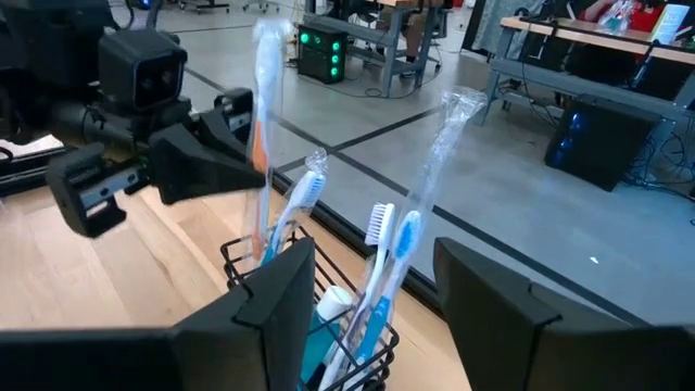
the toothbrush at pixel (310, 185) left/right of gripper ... Left.
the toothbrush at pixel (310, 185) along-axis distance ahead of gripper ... 14 centimetres.
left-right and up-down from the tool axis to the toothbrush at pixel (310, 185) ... 4 centimetres left and 3 centimetres down.
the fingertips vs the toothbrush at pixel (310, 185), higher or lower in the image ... Lower.
